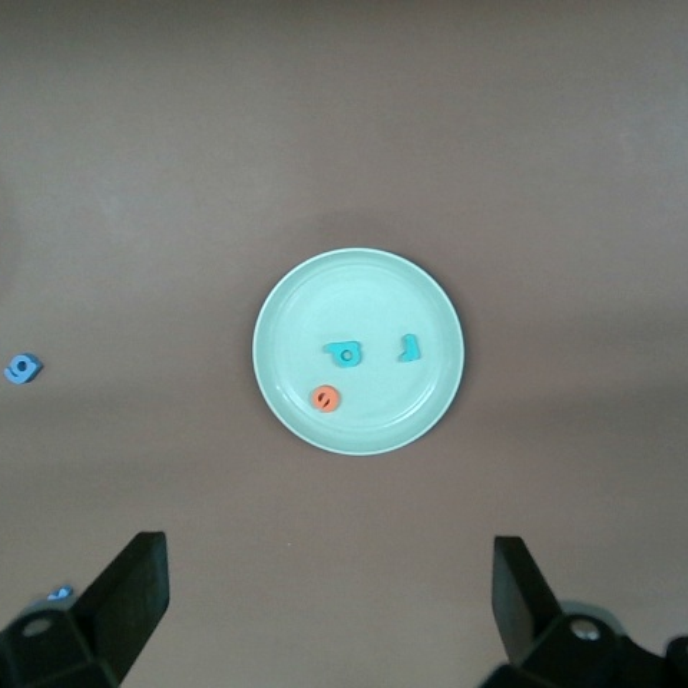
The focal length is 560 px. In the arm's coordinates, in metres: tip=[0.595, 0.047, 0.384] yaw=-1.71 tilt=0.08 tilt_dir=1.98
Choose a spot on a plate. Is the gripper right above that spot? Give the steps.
Plate: at (357, 333)
Going straight down, the gripper lands at: (382, 346)
Error right in the picture ~ -0.024 m
Error up in the picture ~ 0.013 m
Picture right, in the arm's axes = (cos(yaw), sin(yaw)) = (cos(-1.71), sin(-1.71)) = (-0.139, -0.990)
Picture up, in the arm's axes = (-sin(yaw), cos(yaw)) = (0.990, -0.139)
Move = error right * picture right + error up * picture up = -0.024 * (-0.139, -0.990) + 0.013 * (0.990, -0.139) = (0.016, 0.022) m
Goal = tip + move = (0.595, 0.047) + (0.016, 0.022) = (0.611, 0.069) m
Distance to move = sqrt(0.016**2 + 0.022**2) = 0.027 m
Lined up (within 0.02 m)? 0.027 >= 0.02, so no
